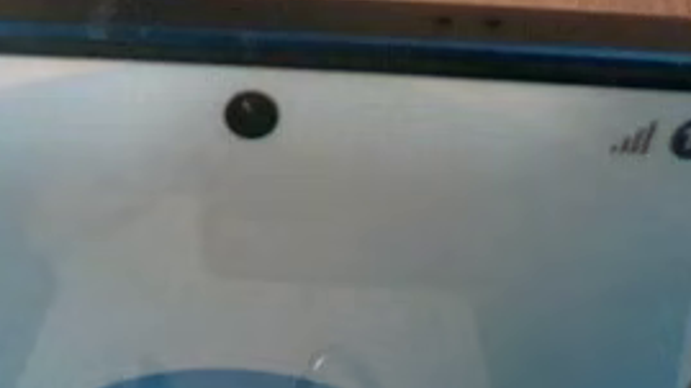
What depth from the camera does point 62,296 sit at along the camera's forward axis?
0.195 feet

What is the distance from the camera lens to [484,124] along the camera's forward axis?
0.057 metres

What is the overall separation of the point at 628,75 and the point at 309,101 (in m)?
0.020

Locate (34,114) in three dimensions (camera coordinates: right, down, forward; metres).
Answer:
(-0.020, -0.005, 0.052)

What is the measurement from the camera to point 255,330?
62 mm

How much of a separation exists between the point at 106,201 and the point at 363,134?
0.058 ft

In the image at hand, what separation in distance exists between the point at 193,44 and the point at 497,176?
0.022m

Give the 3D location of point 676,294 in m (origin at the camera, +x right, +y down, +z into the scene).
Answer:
(0.024, 0.008, 0.064)

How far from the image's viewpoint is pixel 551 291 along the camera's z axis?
63 mm

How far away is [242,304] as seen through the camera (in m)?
0.061

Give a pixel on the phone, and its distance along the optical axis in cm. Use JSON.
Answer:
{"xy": [247, 381], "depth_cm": 6.5}

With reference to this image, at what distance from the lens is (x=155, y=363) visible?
6.4 cm

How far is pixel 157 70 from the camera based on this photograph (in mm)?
52

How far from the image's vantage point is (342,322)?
0.207 ft

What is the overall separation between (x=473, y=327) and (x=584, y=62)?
21mm
